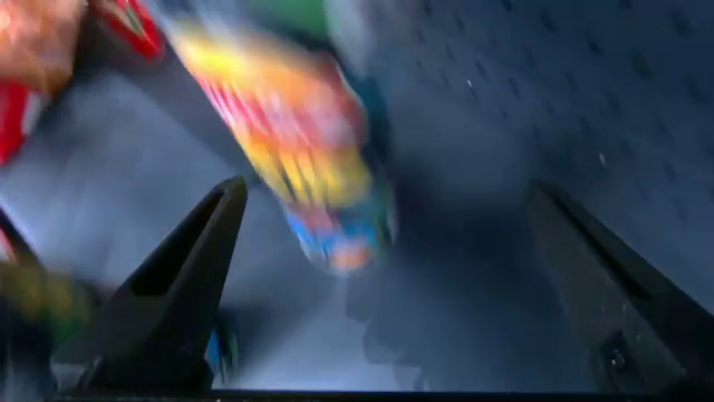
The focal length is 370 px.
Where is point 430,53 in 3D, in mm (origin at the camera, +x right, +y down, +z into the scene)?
(52, -107, 259)

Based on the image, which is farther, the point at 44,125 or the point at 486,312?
the point at 44,125

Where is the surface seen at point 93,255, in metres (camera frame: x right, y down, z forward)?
(-0.174, 0.033, 0.243)

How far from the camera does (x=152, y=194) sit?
0.260 metres

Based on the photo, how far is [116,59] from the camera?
1.042 ft

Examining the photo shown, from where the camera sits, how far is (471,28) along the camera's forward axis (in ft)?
0.744

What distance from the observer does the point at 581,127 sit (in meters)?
0.225

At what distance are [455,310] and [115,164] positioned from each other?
260 millimetres

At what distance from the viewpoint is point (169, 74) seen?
0.307 meters

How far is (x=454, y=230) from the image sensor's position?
9.22 inches

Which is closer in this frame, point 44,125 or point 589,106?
point 589,106

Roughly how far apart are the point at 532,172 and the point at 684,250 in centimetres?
9.6

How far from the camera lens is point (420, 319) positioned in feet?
0.702

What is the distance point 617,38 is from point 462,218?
0.122 m

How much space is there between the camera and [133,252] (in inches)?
9.52

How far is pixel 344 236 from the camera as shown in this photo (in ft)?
0.560

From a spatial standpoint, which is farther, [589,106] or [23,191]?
[23,191]

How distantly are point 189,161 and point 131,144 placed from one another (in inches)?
2.04

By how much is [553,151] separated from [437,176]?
80 millimetres

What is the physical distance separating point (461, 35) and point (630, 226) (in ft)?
0.525

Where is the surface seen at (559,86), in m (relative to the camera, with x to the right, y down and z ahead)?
(0.119, -0.069, 0.216)
